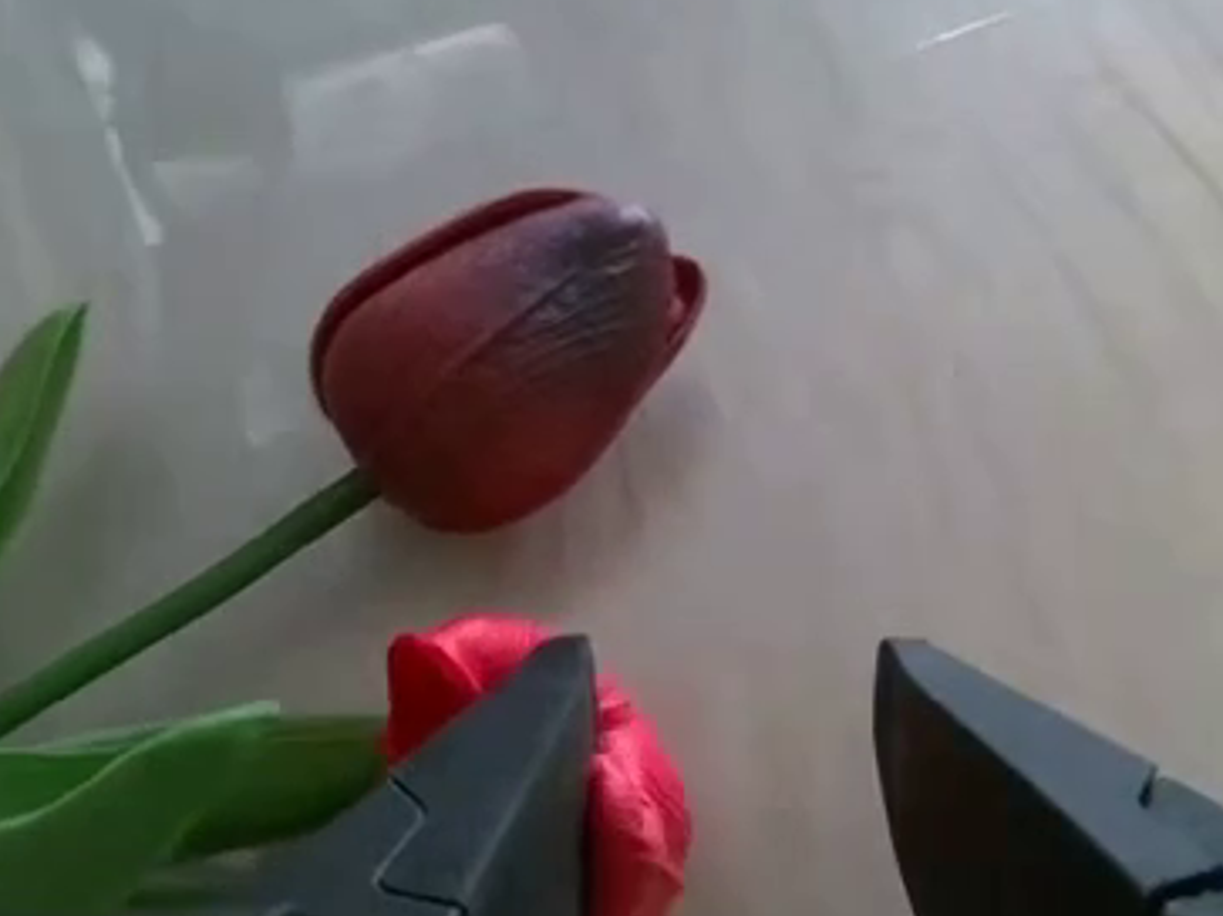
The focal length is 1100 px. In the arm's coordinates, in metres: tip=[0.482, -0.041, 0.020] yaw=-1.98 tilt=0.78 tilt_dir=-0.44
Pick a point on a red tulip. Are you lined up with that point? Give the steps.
Red tulip: pixel (631, 813)
Going straight down, the gripper lands at: (733, 733)
Gap right in the picture ≈ -0.012 m
Gap up in the picture ≈ -0.014 m
Picture right, in the arm's axes = (cos(yaw), sin(yaw)) = (cos(-1.98), sin(-1.98)) = (-0.398, -0.917)
Picture up, in the arm's axes = (-sin(yaw), cos(yaw)) = (0.917, -0.398)
Move = gap right × picture right + gap up × picture up = -0.012 × (-0.398, -0.917) + (-0.014) × (0.917, -0.398) = (-0.008, 0.017) m
Target = tip + move = (0.482, -0.041) + (-0.008, 0.017) = (0.474, -0.024) m
Length of the move = √((-0.008)² + 0.017²) = 0.019 m
Lined up (within 0.02 m)? 0.019 < 0.02, so yes
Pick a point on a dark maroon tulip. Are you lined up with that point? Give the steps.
Dark maroon tulip: pixel (507, 348)
Going straight down, the gripper lands at: (733, 733)
Gap right in the picture ≈ -0.026 m
Gap up in the picture ≈ 0.031 m
Picture right, in the arm's axes = (cos(yaw), sin(yaw)) = (cos(-1.98), sin(-1.98)) = (-0.398, -0.917)
Picture up, in the arm's axes = (-sin(yaw), cos(yaw)) = (0.917, -0.398)
Move = gap right × picture right + gap up × picture up = -0.026 × (-0.398, -0.917) + 0.031 × (0.917, -0.398) = (0.039, 0.012) m
Target = tip + move = (0.482, -0.041) + (0.039, 0.012) = (0.521, -0.029) m
Length of the move = √(0.039² + 0.012²) = 0.041 m
Lined up (within 0.02 m)? 0.041 ≥ 0.02, so no
